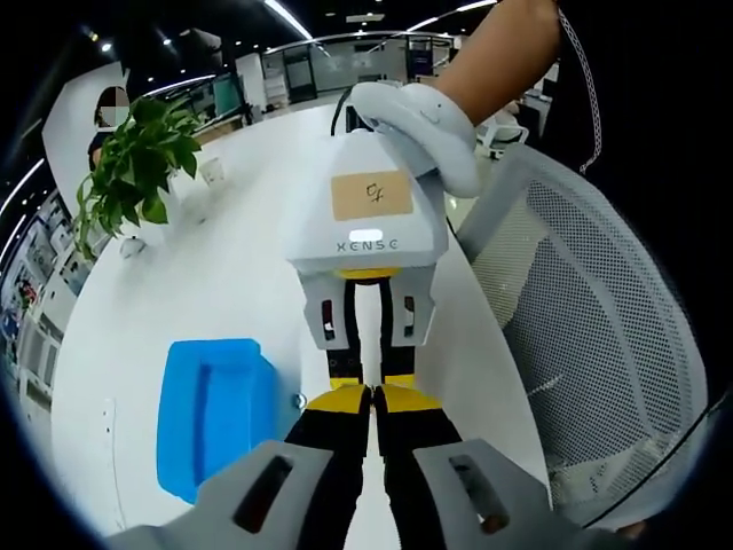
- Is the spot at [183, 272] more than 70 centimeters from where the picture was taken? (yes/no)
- no
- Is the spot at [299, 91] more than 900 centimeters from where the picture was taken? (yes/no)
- no
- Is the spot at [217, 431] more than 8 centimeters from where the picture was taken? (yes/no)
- yes
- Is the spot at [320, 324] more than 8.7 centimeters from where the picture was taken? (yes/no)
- yes
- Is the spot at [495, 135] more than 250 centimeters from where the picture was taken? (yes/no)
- no
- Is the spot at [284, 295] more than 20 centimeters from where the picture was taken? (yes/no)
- yes
